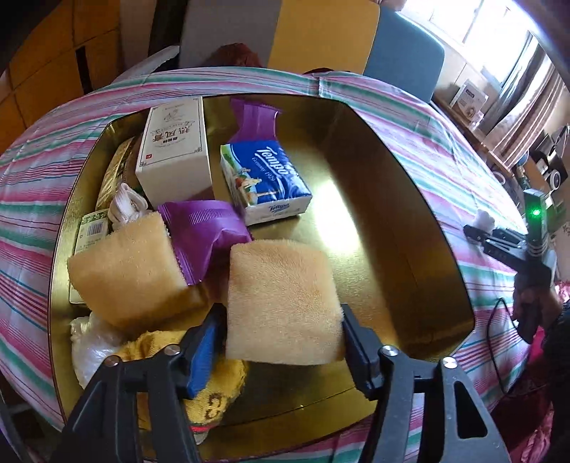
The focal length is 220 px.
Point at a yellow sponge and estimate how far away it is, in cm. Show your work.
Pixel: (284, 306)
Edge pixels: (228, 300), (339, 303)
Span in the image = √((339 - 228)² + (303 - 300)²) = 111 px
Real span ≈ 5.5 cm
Distance = focal length · real span / span in the image = 220 · 5.5 / 111 = 10.9 cm
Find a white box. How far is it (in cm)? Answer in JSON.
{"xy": [173, 164], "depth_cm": 12.5}
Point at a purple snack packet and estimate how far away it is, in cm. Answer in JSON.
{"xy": [205, 229], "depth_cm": 12.0}
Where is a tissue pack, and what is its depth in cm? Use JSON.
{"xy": [268, 188], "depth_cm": 15.1}
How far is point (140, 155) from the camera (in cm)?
12.3
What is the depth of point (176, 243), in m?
0.118
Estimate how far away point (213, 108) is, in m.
0.195
